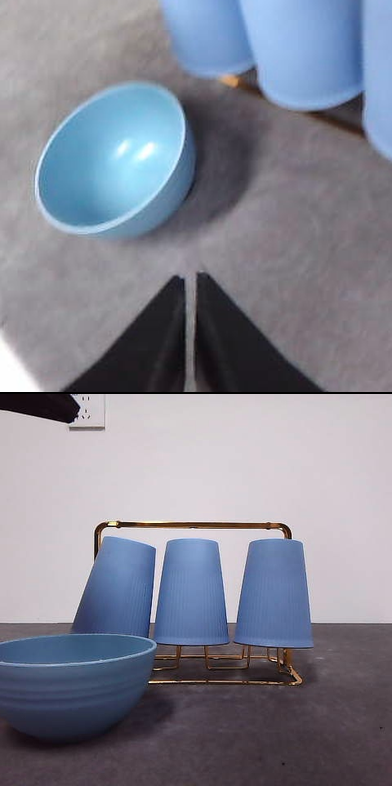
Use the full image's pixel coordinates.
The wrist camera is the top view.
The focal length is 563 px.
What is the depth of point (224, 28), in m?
0.36
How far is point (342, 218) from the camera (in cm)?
34.5
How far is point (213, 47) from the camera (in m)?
0.38
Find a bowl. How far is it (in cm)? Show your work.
Position in the image: (116, 160)
Edge pixels: (38, 160), (196, 160)
Size in pixels = 196 − 38 = 158 px
Actual size ≈ 11.7 cm
Distance from the camera = focal length × actual size ÷ size in pixels = 563 × 11.7 ÷ 158 = 41.7 cm
